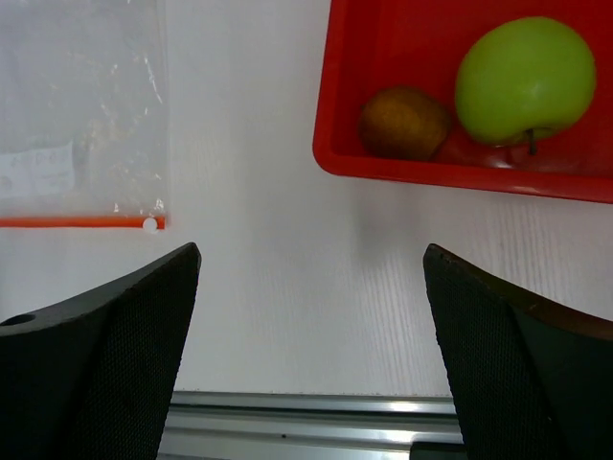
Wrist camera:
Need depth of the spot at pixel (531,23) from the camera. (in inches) Its depth is about 8.9 in.
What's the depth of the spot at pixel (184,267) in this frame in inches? It's about 5.0 in away.
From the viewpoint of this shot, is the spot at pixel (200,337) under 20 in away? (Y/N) Y
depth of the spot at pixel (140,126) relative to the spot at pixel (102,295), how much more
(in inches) The spot at pixel (140,126) is 13.2 in farther back.
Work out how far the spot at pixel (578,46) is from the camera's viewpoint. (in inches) Around 8.5 in.
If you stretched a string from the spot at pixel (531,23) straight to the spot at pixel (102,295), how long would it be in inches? Estimated: 10.7 in.
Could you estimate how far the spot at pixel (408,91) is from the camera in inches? About 10.8 in.
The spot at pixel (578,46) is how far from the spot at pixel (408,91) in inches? Close to 4.1 in.
